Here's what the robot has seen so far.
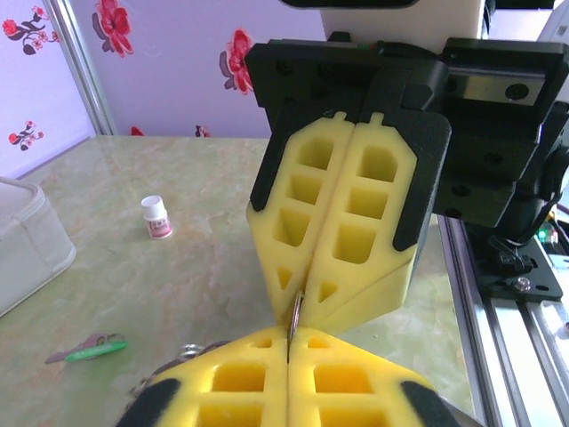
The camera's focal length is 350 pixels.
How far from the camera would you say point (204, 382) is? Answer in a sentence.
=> Point (204, 382) lies at roughly 6.5 cm from the camera.
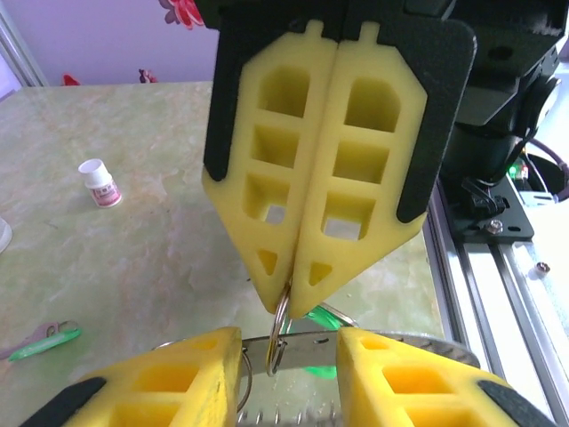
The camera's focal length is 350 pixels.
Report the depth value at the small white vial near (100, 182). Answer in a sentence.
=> Judging by eye, the small white vial near (100, 182) is 37.9 cm from the camera.
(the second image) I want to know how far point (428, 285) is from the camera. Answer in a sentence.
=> Judging by eye, point (428, 285) is 29.5 cm from the camera.
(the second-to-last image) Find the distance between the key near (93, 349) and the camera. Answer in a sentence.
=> Measured from the camera, the key near (93, 349) is 30.2 cm away.
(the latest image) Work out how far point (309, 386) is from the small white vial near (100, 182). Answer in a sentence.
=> The Euclidean distance from point (309, 386) to the small white vial near (100, 182) measures 30.0 cm.
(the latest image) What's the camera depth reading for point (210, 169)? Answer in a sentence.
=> Along the camera's viewing axis, point (210, 169) is 8.3 cm out.
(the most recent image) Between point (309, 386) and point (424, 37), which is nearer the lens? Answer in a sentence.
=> Of point (424, 37) and point (309, 386), the lower depth value goes to point (424, 37).
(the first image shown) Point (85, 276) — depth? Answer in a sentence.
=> From the lens, point (85, 276) is about 40.2 cm away.
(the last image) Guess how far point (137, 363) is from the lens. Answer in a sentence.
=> In camera coordinates, point (137, 363) has a depth of 7.1 cm.
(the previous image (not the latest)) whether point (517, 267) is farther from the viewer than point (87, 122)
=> No.
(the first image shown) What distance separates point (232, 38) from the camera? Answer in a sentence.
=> The distance from the camera to point (232, 38) is 66.2 cm.
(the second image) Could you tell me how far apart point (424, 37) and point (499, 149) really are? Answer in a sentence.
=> In the real scene, point (424, 37) and point (499, 149) are separated by 30.3 cm, point to point.
